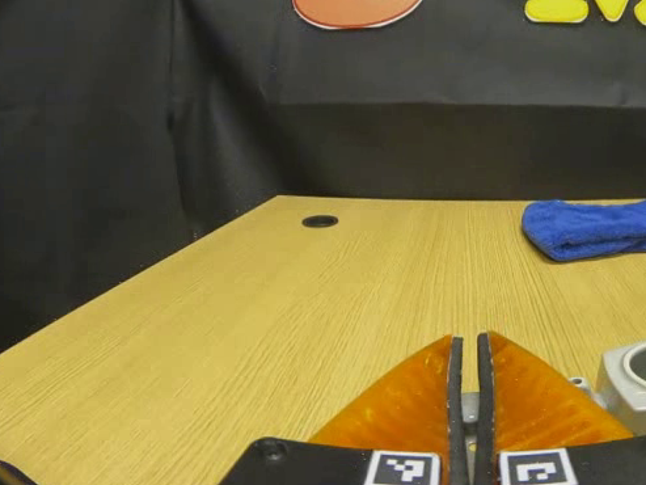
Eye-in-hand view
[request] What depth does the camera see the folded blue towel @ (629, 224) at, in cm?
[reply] 36.4 centimetres
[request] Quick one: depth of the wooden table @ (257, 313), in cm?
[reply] 36.4 centimetres
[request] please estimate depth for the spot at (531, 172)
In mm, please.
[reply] 589 millimetres
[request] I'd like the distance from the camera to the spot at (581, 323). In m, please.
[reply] 0.278 metres
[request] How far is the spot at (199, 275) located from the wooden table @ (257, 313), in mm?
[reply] 119 millimetres
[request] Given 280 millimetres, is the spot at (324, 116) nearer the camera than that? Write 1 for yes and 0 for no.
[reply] 0
